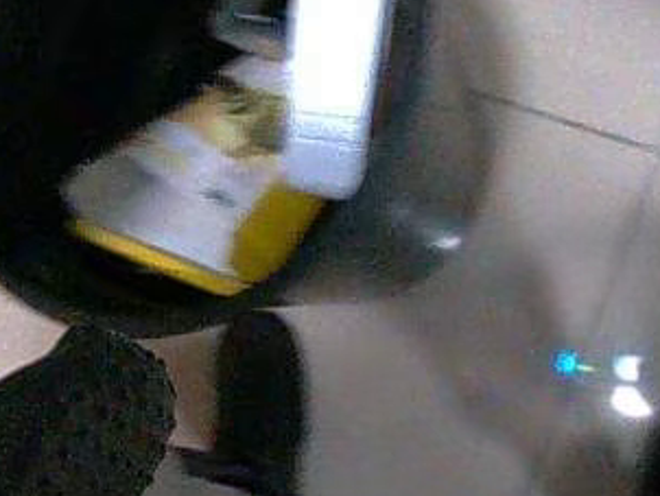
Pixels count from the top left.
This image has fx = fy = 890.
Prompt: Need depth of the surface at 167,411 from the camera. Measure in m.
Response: 0.104 metres or so.

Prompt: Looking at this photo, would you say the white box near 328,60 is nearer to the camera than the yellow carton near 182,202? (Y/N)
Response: Y.

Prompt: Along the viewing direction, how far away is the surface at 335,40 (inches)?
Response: Estimated at 13.3 inches.

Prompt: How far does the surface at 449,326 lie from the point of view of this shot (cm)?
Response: 59.1 centimetres, roughly.

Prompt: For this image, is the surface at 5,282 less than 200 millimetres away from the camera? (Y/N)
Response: N.

